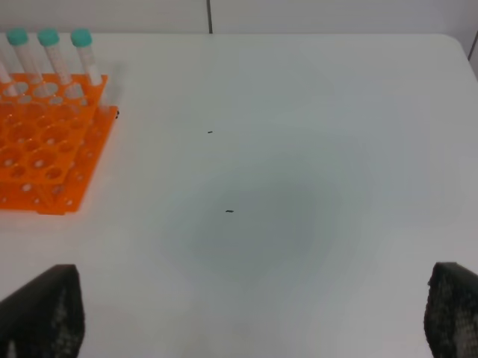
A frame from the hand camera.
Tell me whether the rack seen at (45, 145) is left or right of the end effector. left
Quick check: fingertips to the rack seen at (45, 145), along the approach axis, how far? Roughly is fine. 34 cm
